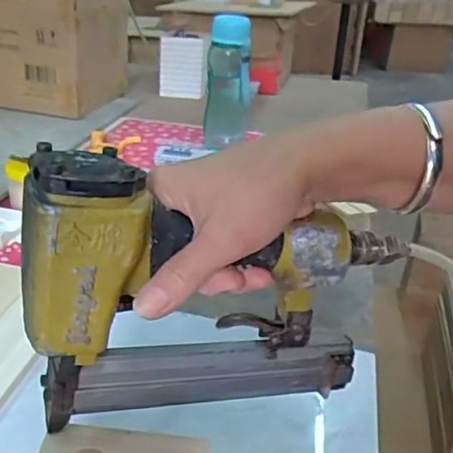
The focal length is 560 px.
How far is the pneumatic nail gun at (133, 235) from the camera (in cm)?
32.7
